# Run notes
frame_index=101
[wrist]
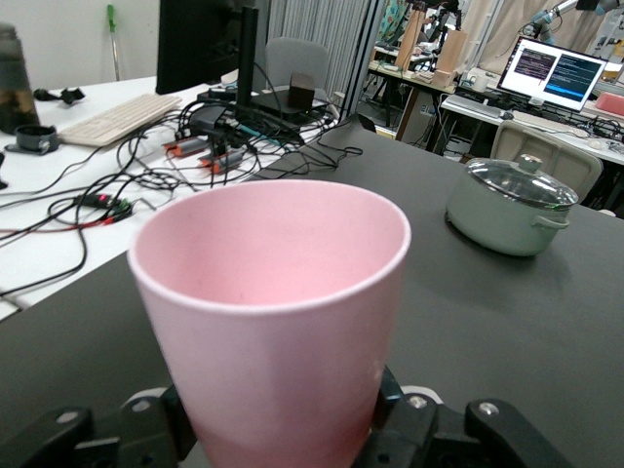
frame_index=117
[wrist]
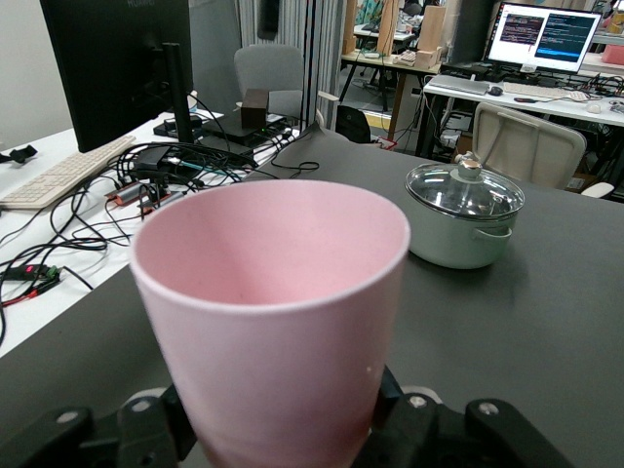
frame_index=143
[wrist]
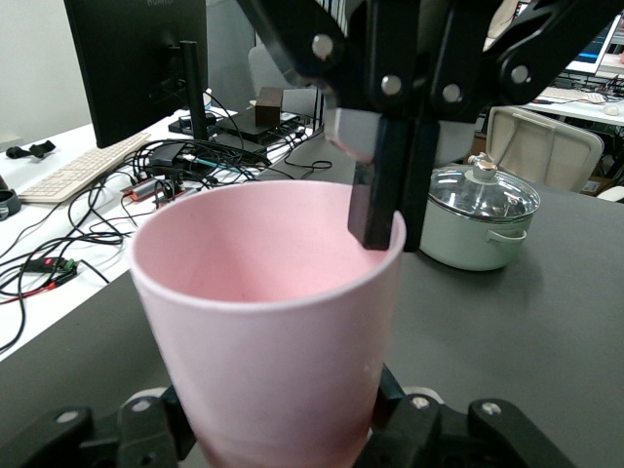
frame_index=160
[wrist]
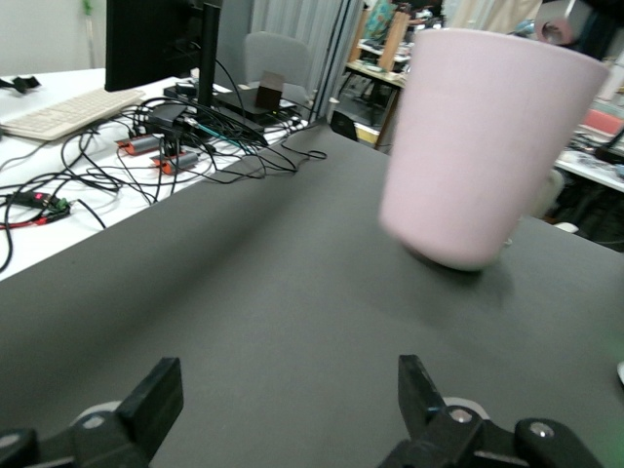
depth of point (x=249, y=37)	203.4 centimetres.
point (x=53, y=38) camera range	199.2 centimetres.
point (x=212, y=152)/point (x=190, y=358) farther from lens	Point (x=212, y=152).
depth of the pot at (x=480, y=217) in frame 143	69.1 centimetres.
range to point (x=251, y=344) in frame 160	54.2 centimetres.
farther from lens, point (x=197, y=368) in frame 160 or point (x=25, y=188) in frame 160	Point (x=25, y=188) in frame 160.
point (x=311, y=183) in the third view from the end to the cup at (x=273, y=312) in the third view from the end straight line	6.9 centimetres.
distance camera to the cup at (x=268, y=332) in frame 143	7.3 centimetres.
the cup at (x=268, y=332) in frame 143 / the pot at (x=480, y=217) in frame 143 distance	69.5 centimetres.
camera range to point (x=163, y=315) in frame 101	8.0 centimetres.
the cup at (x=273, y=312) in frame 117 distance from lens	7.2 centimetres.
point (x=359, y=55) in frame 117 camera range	254.5 centimetres.
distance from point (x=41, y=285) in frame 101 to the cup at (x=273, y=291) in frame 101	51.0 centimetres.
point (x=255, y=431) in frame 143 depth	9.3 centimetres.
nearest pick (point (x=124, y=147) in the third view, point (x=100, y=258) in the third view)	Point (x=100, y=258) in the third view.
